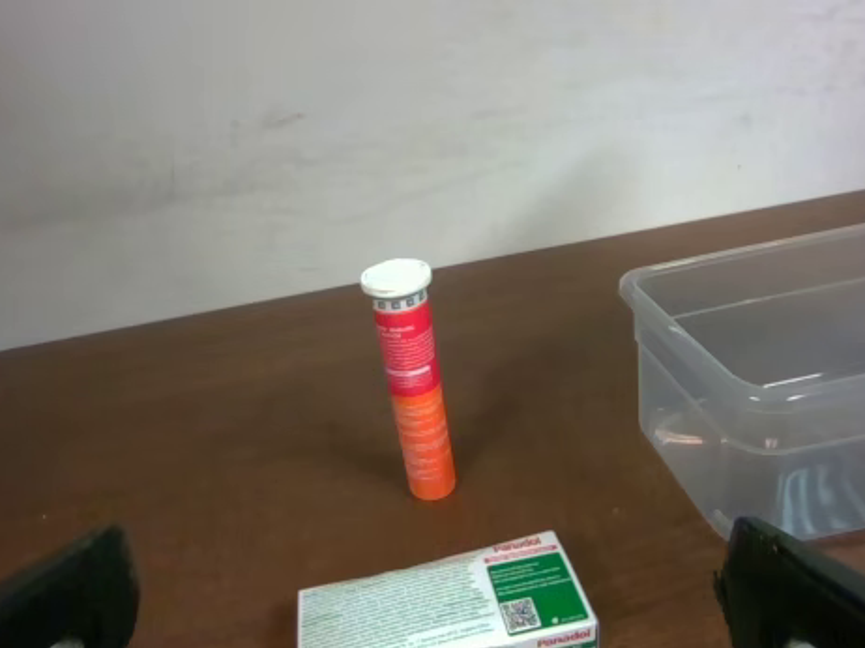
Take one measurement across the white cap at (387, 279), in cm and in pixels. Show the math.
Actual size ≈ 3.3 cm
Endpoints: (360, 283), (430, 273)
Size in the image = √((430 − 360)² + (283 − 273)²) = 71 px
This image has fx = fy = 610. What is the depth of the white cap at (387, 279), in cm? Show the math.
Distance from the camera = focal length × actual size / size in the image = 610 × 3.3 / 71 = 28.4 cm
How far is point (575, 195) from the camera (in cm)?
62.7
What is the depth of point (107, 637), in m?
0.087
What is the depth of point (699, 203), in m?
0.649
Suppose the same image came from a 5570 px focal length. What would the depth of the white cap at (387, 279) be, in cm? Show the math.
Distance from the camera = focal length × actual size / size in the image = 5570 × 3.3 / 71 = 258.9 cm
